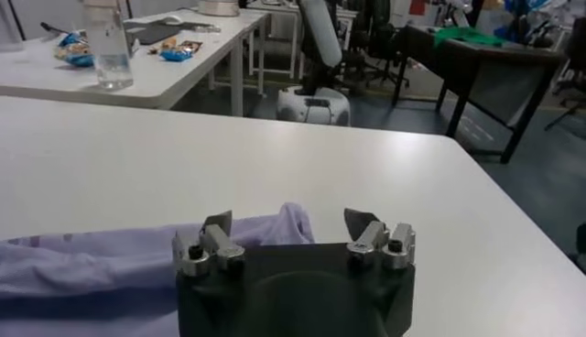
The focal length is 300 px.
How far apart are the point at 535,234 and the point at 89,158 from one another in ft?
1.945

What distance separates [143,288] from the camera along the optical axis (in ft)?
0.862

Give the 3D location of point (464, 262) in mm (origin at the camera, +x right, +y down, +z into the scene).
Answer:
(179, 96, 321)

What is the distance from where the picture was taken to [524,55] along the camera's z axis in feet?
6.075

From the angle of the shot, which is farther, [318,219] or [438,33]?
[438,33]

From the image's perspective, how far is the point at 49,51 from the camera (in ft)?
2.930

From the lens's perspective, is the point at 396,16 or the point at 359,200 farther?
the point at 396,16

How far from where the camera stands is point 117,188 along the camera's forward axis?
0.375 metres

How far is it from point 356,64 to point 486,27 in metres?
4.797

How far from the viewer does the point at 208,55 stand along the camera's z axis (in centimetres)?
101.6

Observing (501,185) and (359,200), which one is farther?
(501,185)

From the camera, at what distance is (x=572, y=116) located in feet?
10.920

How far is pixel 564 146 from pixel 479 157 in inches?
38.36

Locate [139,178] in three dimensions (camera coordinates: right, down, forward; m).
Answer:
(-0.206, 0.008, 0.397)

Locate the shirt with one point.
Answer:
(288, 222)

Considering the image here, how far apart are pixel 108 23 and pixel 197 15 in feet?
5.193

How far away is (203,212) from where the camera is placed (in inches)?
13.84

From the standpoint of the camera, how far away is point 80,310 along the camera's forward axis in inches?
9.41
